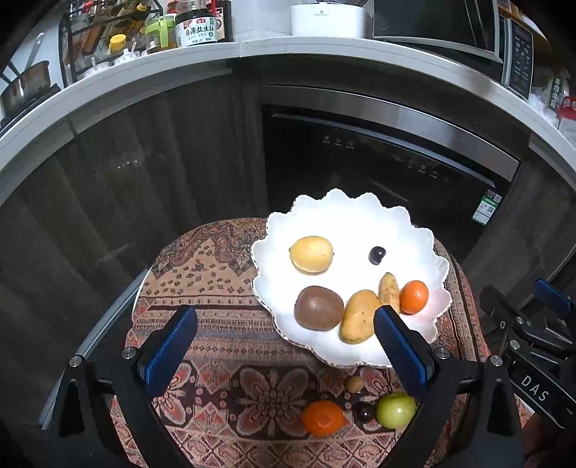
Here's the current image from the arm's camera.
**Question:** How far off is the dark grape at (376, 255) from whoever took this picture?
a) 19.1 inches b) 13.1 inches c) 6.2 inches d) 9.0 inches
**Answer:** b

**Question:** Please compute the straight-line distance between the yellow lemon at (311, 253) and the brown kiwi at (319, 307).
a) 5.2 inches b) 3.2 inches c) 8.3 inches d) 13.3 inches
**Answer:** b

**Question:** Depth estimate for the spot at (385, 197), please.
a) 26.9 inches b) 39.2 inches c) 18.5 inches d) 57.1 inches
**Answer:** c

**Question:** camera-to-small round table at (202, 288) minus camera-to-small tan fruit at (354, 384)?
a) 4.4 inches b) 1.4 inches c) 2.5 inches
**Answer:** a

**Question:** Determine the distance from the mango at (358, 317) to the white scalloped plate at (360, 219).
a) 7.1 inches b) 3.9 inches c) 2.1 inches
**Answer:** a

